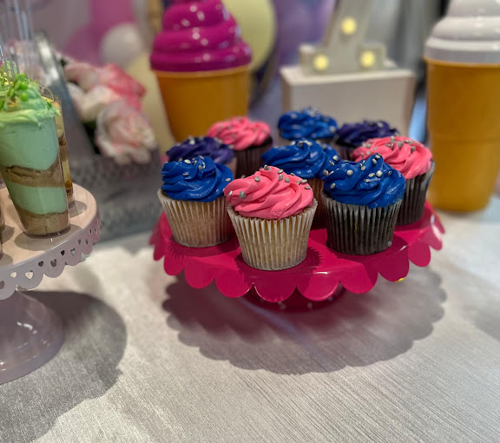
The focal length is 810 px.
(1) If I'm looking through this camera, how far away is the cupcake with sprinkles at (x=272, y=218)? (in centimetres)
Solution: 63 cm.
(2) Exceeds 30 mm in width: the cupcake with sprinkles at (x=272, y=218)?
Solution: Yes.
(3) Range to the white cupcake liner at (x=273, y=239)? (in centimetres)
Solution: 64 cm.
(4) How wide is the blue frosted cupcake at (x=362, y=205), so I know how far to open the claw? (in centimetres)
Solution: 6 cm.
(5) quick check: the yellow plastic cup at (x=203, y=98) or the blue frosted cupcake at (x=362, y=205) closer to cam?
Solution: The blue frosted cupcake.
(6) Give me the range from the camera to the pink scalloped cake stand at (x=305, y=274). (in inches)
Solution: 25 in.
